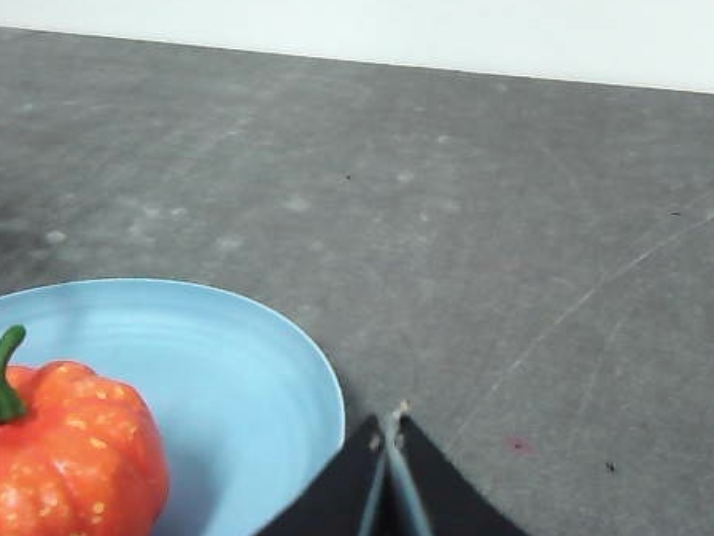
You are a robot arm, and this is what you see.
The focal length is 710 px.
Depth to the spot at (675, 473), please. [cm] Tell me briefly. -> It's 27.9 cm away.
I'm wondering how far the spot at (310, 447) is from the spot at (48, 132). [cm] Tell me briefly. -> Estimated: 40.5 cm.
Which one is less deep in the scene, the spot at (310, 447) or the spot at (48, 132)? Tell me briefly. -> The closer one is the spot at (310, 447).
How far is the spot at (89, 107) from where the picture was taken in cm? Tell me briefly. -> The depth is 62.0 cm.
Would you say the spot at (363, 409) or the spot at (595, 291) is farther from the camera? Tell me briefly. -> The spot at (595, 291), by depth.
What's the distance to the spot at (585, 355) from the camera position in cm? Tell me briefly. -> Somewhere near 34.2 cm.
